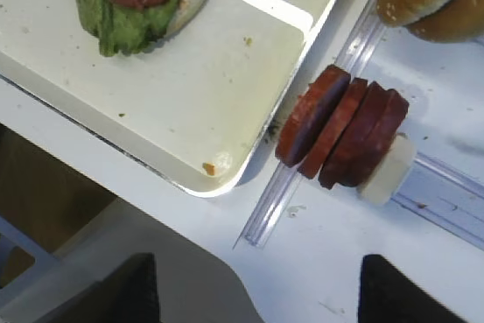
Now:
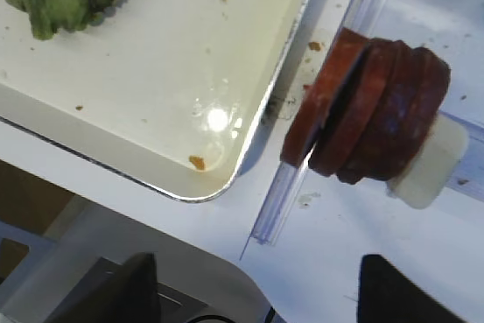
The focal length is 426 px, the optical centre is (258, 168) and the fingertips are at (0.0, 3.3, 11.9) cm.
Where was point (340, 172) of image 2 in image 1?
[321, 175]
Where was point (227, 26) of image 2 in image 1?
[248, 65]
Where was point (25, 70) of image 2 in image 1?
[84, 81]
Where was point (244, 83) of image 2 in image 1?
[254, 109]
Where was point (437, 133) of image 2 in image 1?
[394, 148]
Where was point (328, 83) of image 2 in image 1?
[316, 94]
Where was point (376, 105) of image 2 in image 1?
[350, 120]
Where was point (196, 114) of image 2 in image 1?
[213, 130]
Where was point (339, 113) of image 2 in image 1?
[322, 124]
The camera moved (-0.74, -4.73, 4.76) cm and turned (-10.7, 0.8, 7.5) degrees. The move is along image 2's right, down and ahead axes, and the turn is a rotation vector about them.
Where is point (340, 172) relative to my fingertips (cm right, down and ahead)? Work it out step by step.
In image 1: (321, 175)
Lens distortion: small
Corrected for the turn = (321, 175) rotated by (10.7, -0.8, -7.5) degrees = (311, 87)
Parallax in y = 87 - 172 = -85 px
Pixels from centre = 87 - 168 = -81 px
Depth = (focal length * move down - pixels from centre * move ahead) / parallax = (426 * (-4.73) - (-81) * 4.76) / (-85) = (-2014.98 - (-385.56)) / (-85) = -1629.42 / (-85) = 19.2 cm
Right of the camera = (x - centre x) * depth / focal length = (340 - 258) * 19.2 / 426 = 3.7 cm
Down from the camera = (y - centre y) * depth / focal length = (172 - 168) * 19.2 / 426 = 0.2 cm
Offset = (right, down, depth) - fingertips = (3.7, 0.2, 19.2) - (0.0, 3.3, 11.9) = (3.7, -3.1, 7.3) cm
Is that point where the fingertips would close? no
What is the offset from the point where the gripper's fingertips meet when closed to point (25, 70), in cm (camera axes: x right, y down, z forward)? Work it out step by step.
In image 1: (84, 81)
Lens distortion: small
Corrected for the turn = (84, 81) rotated by (10.7, -0.8, -7.5) degrees = (52, 19)
Parallax in y = 19 - 70 = -51 px
Pixels from centre = 19 - 168 = -149 px
Depth = (focal length * move down - pixels from centre * move ahead) / parallax = (426 * (-4.73) - (-149) * 4.76) / (-51) = (-2014.98 - (-709.24)) / (-51) = -1305.74 / (-51) = 25.6 cm
Right of the camera ~ -13.9 cm
Down from the camera ~ -5.8 cm
Offset = (right, down, depth) - fingertips = (-13.9, -5.8, 25.6) - (0.0, 3.3, 11.9) = (-13.9, -9.1, 13.7) cm
Is that point where the fingertips would close? no
